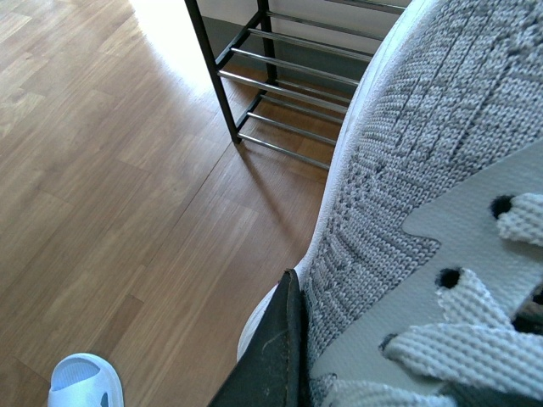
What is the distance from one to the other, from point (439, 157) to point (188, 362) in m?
0.574

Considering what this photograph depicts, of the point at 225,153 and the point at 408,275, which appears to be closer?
the point at 408,275

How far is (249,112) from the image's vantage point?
0.751 metres

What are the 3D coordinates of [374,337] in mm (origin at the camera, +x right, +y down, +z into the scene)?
(20, 25, 65)

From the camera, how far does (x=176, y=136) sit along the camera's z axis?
31.05 inches

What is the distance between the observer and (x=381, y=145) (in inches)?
3.12

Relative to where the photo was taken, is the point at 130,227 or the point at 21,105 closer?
the point at 130,227

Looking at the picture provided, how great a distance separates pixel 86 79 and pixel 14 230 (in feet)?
1.546

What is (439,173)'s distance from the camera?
0.215ft

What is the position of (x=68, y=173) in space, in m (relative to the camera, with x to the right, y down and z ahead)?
(-0.470, -0.080, 0.779)

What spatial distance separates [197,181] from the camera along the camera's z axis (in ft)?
2.352

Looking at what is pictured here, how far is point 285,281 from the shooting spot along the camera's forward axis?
9.0 centimetres

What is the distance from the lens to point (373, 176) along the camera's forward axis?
77 millimetres

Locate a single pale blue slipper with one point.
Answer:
(83, 384)

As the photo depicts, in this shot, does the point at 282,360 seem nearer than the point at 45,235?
Yes

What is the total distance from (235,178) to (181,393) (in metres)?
0.403

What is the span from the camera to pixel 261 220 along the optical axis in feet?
2.135
